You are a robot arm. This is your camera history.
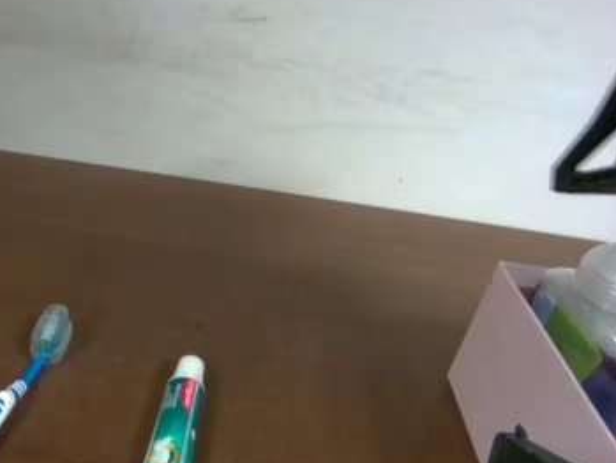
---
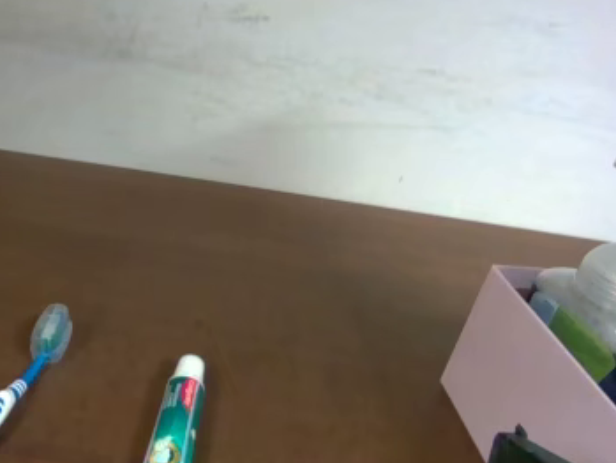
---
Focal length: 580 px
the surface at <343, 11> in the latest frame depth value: 55.4 cm
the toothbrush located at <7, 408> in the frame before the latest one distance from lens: 27.6 cm
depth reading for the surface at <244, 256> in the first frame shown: 49.3 cm
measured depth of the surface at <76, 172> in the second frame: 57.9 cm
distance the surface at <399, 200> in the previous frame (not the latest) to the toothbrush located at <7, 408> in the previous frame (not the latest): 46.6 cm
